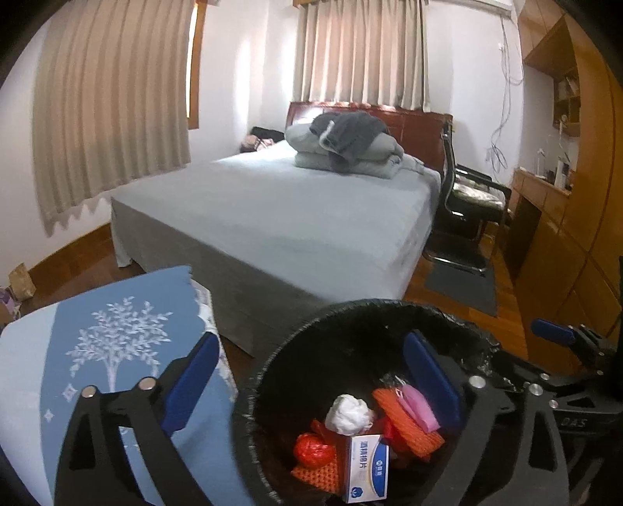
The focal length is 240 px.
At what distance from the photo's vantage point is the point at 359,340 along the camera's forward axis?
0.33 meters

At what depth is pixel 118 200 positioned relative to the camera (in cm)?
107.6

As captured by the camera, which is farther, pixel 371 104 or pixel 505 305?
pixel 371 104

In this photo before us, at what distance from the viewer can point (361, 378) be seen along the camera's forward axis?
33.7cm

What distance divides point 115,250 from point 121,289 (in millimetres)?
1332

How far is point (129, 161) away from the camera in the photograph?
4.676ft

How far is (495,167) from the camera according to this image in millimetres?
1595

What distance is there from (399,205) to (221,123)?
2.33 m

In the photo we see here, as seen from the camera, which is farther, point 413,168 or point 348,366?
point 413,168

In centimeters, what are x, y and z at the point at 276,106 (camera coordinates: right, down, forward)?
(-42.6, -196.8, 246.0)

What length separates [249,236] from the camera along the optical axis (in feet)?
2.09

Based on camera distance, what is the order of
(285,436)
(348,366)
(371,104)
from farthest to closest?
(371,104), (348,366), (285,436)

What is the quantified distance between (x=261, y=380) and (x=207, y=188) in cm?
103.1

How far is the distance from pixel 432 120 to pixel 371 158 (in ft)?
3.51

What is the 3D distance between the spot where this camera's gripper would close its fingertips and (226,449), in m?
0.17

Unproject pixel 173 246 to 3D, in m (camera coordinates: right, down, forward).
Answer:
(-0.515, -0.069, 0.786)

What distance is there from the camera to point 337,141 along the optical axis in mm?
1200

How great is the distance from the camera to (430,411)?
0.855 feet

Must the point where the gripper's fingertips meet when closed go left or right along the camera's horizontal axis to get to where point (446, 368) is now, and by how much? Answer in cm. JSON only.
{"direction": "right", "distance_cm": 5.6}

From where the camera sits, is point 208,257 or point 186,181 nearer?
point 208,257

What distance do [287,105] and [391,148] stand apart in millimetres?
1820

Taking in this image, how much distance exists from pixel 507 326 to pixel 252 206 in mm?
1399

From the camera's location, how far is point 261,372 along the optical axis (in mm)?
232

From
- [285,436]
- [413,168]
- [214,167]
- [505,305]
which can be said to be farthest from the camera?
[413,168]

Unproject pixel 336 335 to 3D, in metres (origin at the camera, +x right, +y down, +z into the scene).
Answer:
(0.035, 0.095, 0.313)

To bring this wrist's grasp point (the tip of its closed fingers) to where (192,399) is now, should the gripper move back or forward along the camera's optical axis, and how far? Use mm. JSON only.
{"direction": "back", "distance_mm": 49}

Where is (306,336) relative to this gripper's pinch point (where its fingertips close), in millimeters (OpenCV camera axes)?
(-5, 55, 160)
